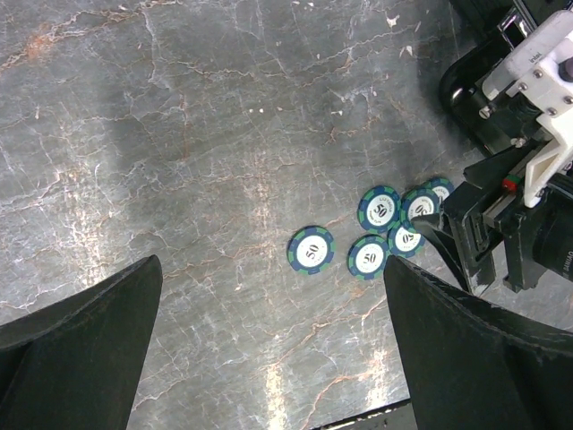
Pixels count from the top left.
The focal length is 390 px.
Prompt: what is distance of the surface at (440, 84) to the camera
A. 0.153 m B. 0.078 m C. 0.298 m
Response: C

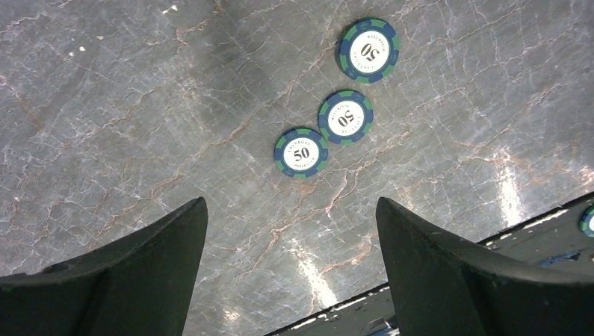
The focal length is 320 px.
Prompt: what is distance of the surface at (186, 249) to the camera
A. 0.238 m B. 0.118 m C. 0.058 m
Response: B

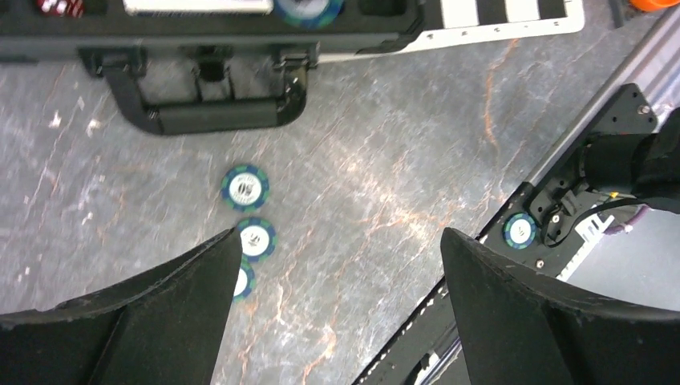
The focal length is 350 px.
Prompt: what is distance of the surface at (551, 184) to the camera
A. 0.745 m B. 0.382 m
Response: B

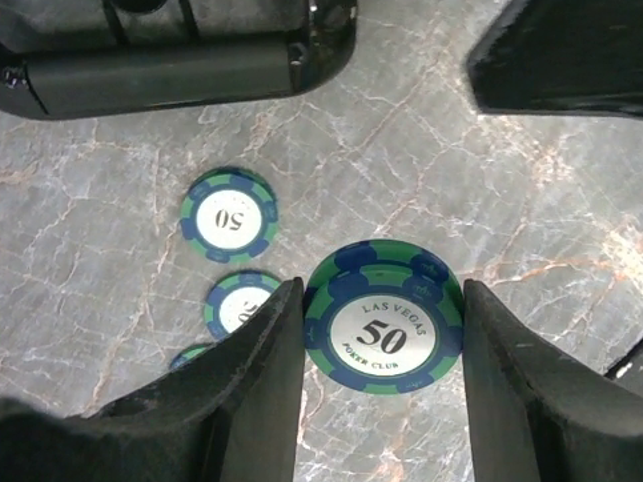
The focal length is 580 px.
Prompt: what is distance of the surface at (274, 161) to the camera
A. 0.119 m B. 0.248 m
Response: B

